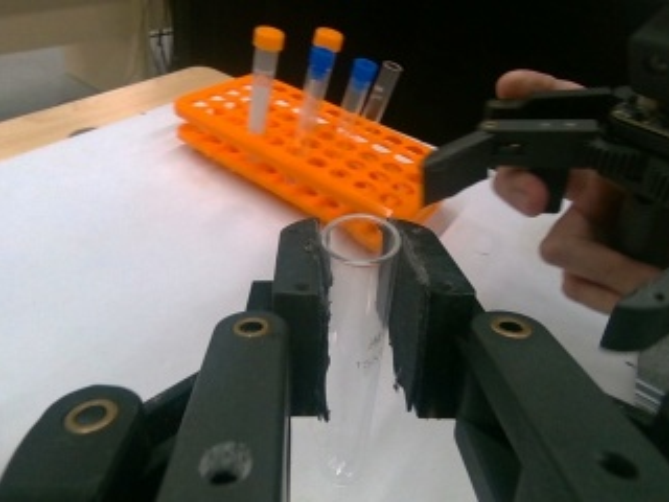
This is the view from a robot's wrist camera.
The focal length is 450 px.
Input: Quick one: the surface at (x=157, y=166) or the white tabletop at (x=76, y=275), which is farther out from the camera? Use a full sentence.
Output: Looking at the white tabletop at (x=76, y=275) and the surface at (x=157, y=166), the one further back is the surface at (x=157, y=166).
Input: Compute the depth of the surface at (x=630, y=272) in camera coordinates. Use a full sentence.
Output: The surface at (x=630, y=272) sits 8.7 inches from the camera.
Input: I need to know if the orange plastic tube rack at (x=325, y=157) is closer than 10 inches to the camera. Return a boolean.
Output: False
Input: whats closer to the camera the surface at (x=274, y=293) or the surface at (x=360, y=147)
Use a full sentence.
Output: Comparing the surface at (x=274, y=293) with the surface at (x=360, y=147), the nearer to the camera is the surface at (x=274, y=293).
Input: What's the 3D distance the surface at (x=603, y=289) to the orange plastic tube rack at (x=325, y=157)? Use a full sentence.
Output: From the surface at (x=603, y=289) to the orange plastic tube rack at (x=325, y=157) it is 8.6 inches.
